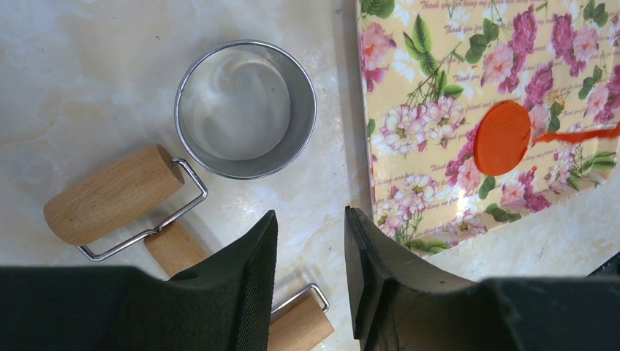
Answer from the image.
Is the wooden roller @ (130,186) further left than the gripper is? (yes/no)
yes

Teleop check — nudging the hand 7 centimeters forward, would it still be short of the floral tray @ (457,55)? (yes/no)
yes

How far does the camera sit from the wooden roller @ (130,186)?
15.1 centimeters

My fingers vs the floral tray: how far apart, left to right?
right 10.5 centimeters

